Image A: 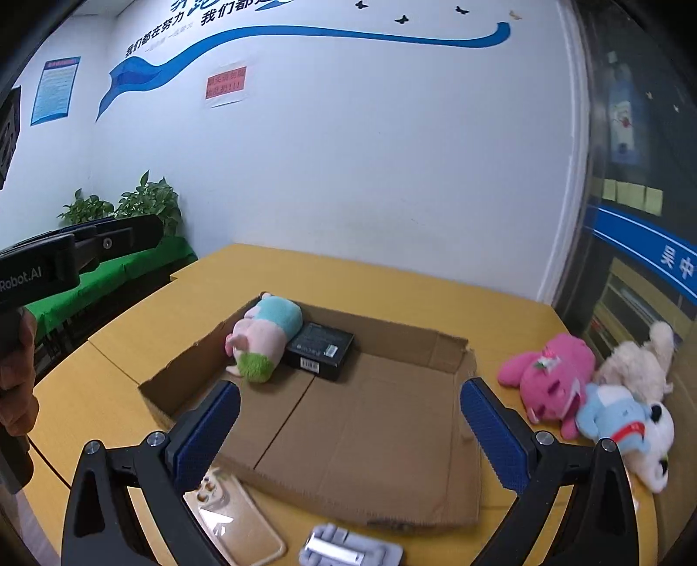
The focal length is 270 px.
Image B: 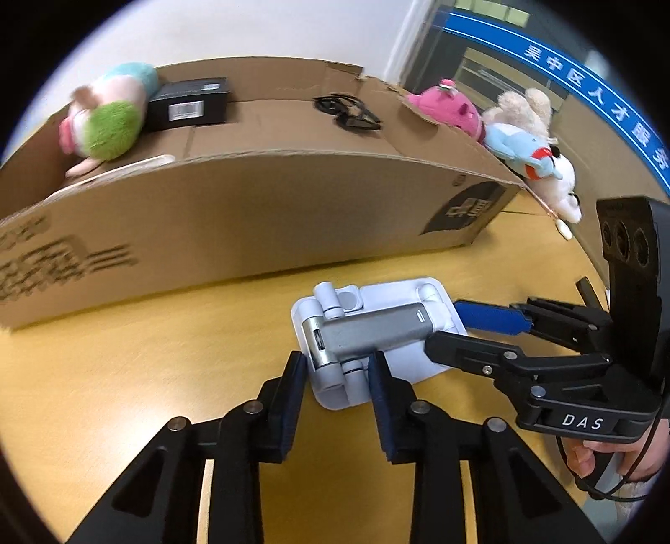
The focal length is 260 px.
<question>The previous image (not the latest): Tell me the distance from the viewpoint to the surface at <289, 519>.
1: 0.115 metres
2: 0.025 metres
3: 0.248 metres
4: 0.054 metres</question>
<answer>3</answer>
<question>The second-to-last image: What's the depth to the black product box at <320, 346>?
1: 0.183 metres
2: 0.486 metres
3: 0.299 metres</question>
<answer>2</answer>
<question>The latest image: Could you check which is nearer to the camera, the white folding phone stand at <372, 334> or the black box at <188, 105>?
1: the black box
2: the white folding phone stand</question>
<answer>2</answer>
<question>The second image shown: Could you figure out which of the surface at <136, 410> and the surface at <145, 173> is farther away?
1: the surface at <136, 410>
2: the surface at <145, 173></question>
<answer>1</answer>
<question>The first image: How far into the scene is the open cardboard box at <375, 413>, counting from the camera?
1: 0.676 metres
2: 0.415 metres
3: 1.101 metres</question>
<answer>2</answer>
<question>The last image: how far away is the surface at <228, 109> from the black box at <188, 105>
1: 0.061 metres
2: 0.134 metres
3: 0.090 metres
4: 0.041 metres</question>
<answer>3</answer>
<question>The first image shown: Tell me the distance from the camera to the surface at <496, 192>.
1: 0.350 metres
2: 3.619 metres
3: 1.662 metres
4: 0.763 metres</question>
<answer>4</answer>
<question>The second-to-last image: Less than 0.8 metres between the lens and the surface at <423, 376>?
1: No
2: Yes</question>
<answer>2</answer>
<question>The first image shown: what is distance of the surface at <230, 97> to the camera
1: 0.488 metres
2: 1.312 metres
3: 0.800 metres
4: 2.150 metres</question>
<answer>3</answer>
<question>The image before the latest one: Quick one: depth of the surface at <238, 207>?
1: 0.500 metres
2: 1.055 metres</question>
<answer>2</answer>
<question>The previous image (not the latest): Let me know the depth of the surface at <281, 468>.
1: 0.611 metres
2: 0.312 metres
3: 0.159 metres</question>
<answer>2</answer>
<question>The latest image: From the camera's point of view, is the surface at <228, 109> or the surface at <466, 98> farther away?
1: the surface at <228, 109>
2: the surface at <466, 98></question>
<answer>2</answer>
